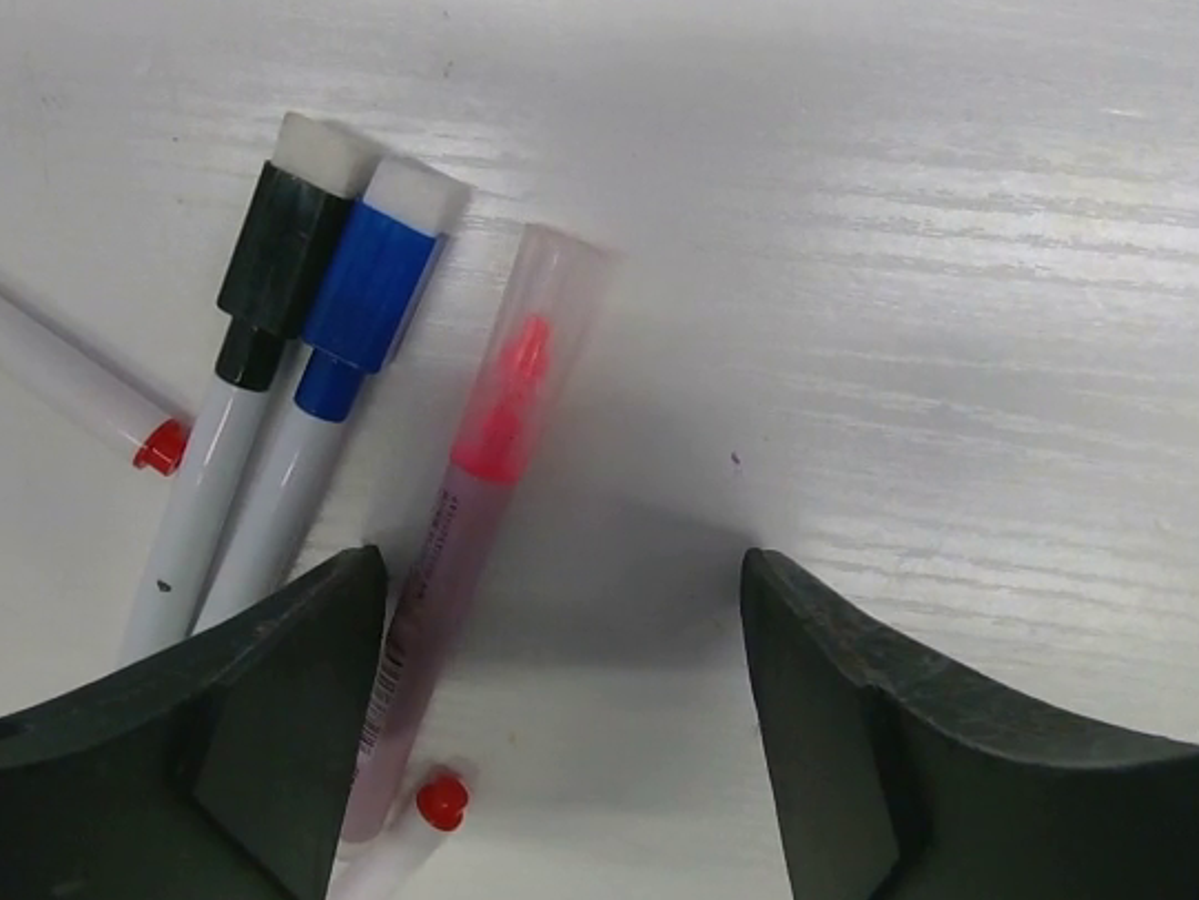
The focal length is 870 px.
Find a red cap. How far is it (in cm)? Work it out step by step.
Location: (444, 796)
Edge pixels: (430, 780), (460, 826)
Span in the image = √((460 - 430)² + (826 - 780)²) = 55 px
Physical span ≈ 1.0 cm
Depth = focal length · physical span / span in the image = 870 · 1.0 / 55 = 15.8 cm
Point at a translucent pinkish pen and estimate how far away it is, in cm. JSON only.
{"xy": [561, 271], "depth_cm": 13.4}
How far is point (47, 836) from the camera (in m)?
0.062
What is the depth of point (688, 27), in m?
0.123
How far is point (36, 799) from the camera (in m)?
0.060
